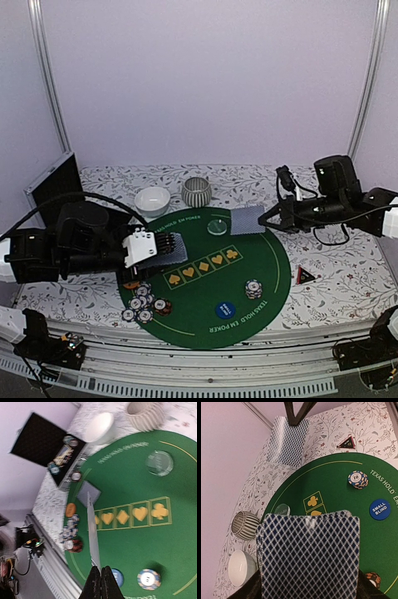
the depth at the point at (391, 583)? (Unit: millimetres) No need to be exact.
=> Around 189 millimetres.
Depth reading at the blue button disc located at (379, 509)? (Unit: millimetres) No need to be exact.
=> Around 265 millimetres.
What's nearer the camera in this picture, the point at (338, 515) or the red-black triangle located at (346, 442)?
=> The point at (338, 515).
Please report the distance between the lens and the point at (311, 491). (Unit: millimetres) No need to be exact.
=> Around 407 millimetres.
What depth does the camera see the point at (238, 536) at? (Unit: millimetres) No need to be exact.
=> Around 433 millimetres.
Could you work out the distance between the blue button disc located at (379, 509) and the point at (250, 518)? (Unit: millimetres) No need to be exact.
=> Around 378 millimetres.
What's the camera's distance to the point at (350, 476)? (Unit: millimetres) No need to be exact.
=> Around 316 millimetres.
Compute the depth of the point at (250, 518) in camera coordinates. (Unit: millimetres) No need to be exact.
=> Around 439 millimetres.
